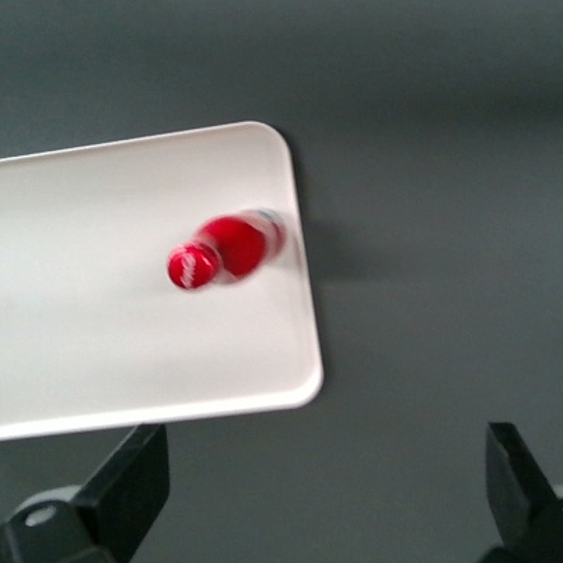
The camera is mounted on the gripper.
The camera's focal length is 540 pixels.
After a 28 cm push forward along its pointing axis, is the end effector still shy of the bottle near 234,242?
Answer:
No.
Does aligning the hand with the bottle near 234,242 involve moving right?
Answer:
No.
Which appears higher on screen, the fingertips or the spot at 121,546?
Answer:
The fingertips.
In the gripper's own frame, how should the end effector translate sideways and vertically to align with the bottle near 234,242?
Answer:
6.9 cm to the left, 3.1 cm up.
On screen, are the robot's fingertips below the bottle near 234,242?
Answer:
Yes.
